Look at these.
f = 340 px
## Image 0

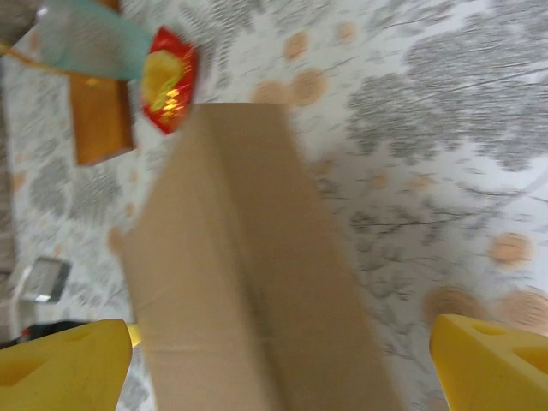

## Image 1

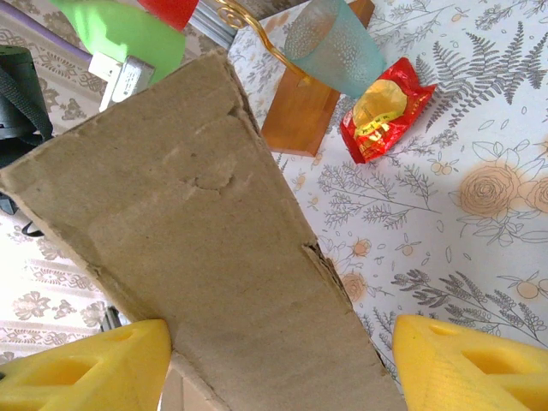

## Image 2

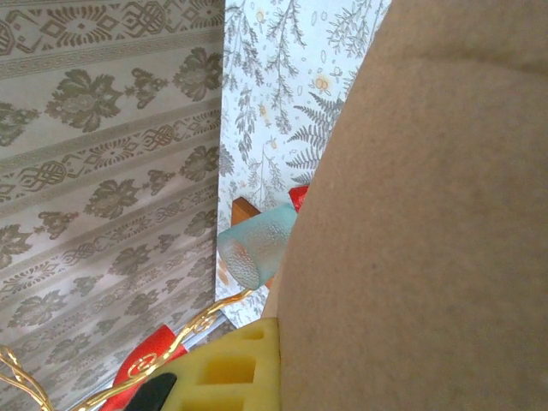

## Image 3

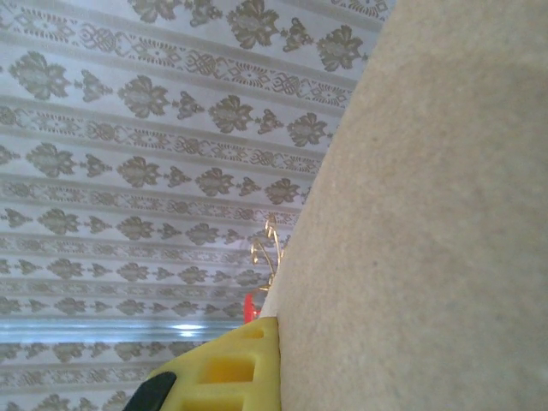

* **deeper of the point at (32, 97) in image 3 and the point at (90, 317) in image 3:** point at (90, 317) in image 3
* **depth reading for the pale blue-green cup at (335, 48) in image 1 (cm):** 32.0
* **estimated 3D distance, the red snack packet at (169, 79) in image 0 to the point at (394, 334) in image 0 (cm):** 31.8
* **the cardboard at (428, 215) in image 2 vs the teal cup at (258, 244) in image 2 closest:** cardboard
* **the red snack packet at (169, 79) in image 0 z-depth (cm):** 34.6
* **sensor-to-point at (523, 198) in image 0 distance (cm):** 19.9
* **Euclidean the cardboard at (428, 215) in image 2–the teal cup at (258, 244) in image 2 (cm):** 31.5
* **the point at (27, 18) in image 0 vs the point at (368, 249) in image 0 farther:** point at (27, 18) in image 0
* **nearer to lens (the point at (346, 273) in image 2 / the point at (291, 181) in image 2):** point at (346, 273) in image 2
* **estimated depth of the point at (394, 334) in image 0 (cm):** 24.5
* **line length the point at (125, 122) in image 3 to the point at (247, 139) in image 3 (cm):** 19.7
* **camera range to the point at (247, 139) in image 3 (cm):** 58.0
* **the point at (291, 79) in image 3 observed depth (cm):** 52.2
